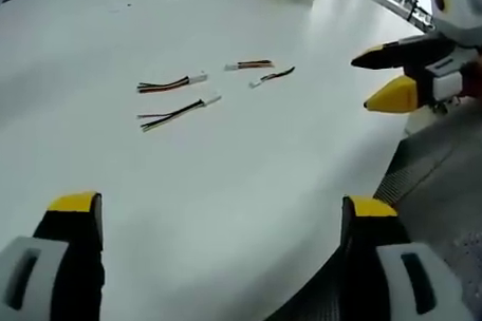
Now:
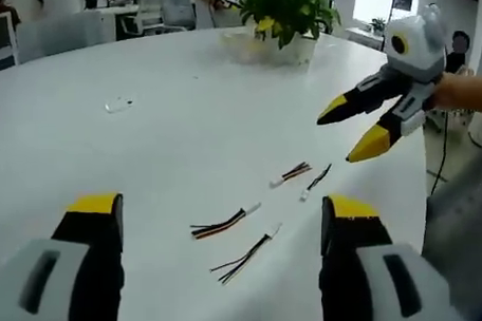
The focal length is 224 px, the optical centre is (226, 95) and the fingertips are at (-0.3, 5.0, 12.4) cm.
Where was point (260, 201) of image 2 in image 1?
[207, 73]
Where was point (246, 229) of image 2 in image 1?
[185, 94]
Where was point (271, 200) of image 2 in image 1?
[220, 78]
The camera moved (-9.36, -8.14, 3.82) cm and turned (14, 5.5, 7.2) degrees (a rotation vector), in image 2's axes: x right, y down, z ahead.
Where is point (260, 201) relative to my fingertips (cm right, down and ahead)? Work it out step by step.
Same point in image 1: (207, 73)
Lens distortion: large, but it mostly cancels out here
Without the rotation = (207, 73) rotated by (-14, -5.5, -7.2) degrees = (186, 132)
Parallax in x = 186 - 260 = -74 px
Pixels from centre = 186 - 226 = -40 px
Depth = (focal length · move right - pixels from centre · move ahead) / parallax = (224 · (-9.36) - (-40) · 3.82) / (-74) = (-2096.64 - (-152.8)) / (-74) = -1943.84 / (-74) = 26.3 cm
Right of the camera ≈ 4.4 cm
Down from the camera ≈ 13.6 cm
From the fingertips = (right, down, depth) - fingertips = (4.4, 13.6, 26.3) - (-0.3, 5.0, 12.4) = (4.7, 8.6, 13.9) cm
Is that point where the fingertips would close? no
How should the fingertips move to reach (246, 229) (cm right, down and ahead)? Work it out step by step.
Same point in image 1: (185, 94)
Lens distortion: large, but it mostly cancels out here
Without the rotation = (185, 94) rotated by (-14, -5.5, -7.2) degrees = (164, 157)
Parallax in x = 164 - 246 = -82 px
Pixels from centre = 164 - 226 = -62 px
Depth = (focal length · move right - pixels from centre · move ahead) / parallax = (224 · (-9.36) - (-62) · 3.82) / (-82) = (-2096.64 - (-236.84)) / (-82) = -1859.8 / (-82) = 22.7 cm
Right of the camera ≈ 2.4 cm
Down from the camera ≈ 15.7 cm
From the fingertips = (right, down, depth) - fingertips = (2.4, 15.7, 22.7) - (-0.3, 5.0, 12.4) = (2.7, 10.7, 10.3) cm
Is that point where the fingertips would close? no
